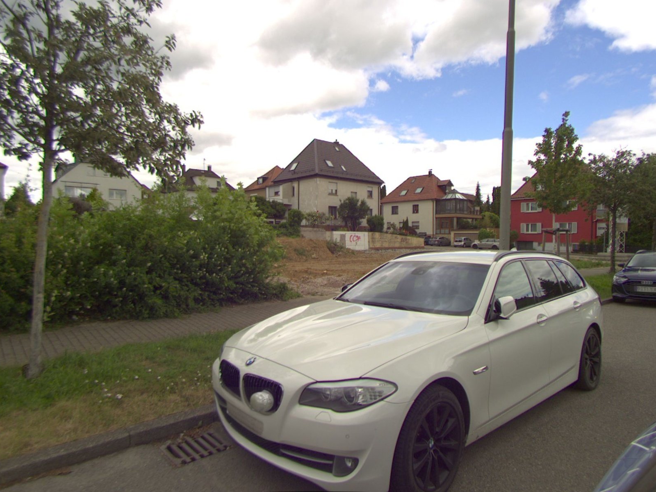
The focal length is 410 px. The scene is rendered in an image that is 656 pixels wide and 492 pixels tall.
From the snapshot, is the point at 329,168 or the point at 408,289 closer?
the point at 408,289

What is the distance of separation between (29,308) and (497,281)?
6.33 m

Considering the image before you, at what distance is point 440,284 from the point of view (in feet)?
15.1

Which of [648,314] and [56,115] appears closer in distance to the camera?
[56,115]

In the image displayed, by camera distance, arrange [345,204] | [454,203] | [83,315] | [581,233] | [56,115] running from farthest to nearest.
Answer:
[454,203], [581,233], [345,204], [83,315], [56,115]

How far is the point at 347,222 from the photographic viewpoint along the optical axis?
155 ft

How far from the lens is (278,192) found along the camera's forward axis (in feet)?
166

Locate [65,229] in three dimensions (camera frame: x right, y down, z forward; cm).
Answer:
(-442, -26, 674)

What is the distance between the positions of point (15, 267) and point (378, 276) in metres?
5.39

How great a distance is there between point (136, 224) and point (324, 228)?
35.8 meters

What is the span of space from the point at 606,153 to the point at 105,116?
1952 cm

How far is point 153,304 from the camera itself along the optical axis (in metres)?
6.96

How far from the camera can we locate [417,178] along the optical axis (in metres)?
75.5

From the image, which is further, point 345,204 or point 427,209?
point 427,209

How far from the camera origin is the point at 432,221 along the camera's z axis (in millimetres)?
69379

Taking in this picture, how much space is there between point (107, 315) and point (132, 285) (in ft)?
1.99

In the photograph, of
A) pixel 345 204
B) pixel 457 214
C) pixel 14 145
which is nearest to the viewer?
pixel 14 145

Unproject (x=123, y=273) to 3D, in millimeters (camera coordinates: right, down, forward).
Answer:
(-3357, 439, 6601)

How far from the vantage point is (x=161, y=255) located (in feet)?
25.2

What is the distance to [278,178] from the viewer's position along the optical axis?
5230cm

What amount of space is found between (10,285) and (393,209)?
72.6 m

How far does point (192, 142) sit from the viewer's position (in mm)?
4010

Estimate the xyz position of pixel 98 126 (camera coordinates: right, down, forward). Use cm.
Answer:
(-210, -105, 365)
